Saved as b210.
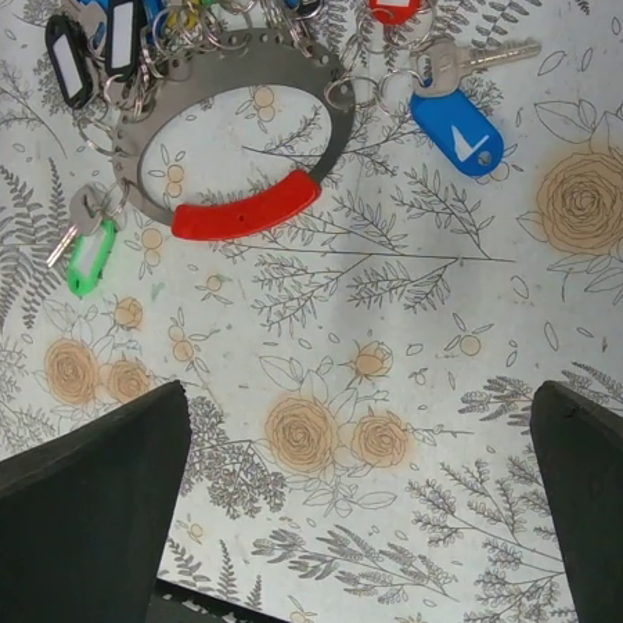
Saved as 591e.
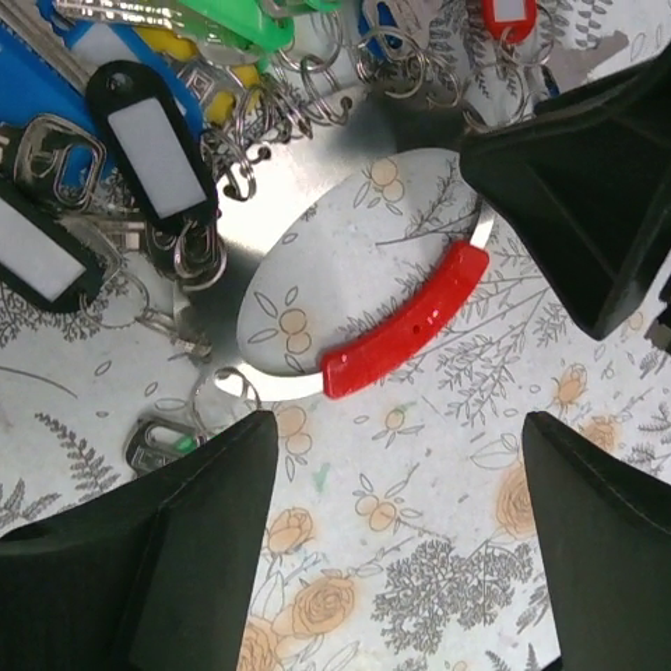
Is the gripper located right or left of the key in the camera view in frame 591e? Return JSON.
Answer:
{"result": "right"}
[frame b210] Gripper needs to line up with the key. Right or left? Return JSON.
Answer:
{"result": "right"}
